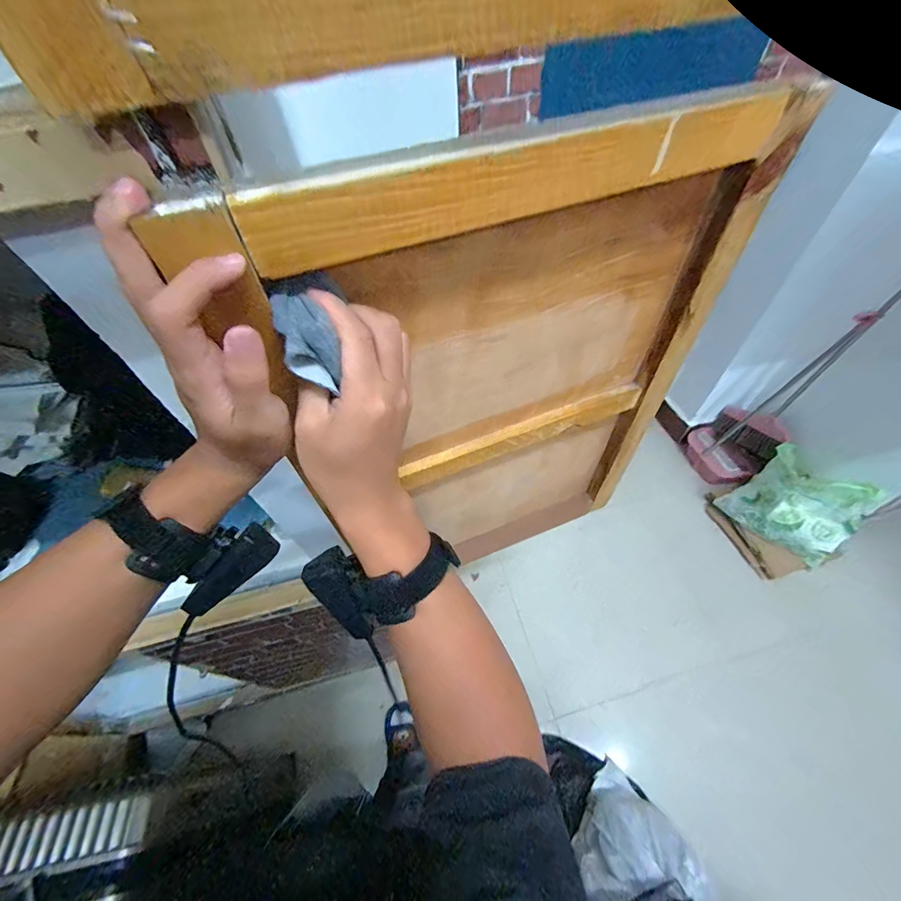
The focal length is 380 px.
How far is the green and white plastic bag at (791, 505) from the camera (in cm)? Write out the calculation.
Edge pixels: (711, 505), (893, 498)
Actual span: about 64.1 cm
Span in pixels = sqrt((893 - 711)^2 + (505 - 498)^2) = 182 px
Distance from the camera = focal length * actual span / span in pixels = 380 * 64.1 / 182 = 133.8 cm
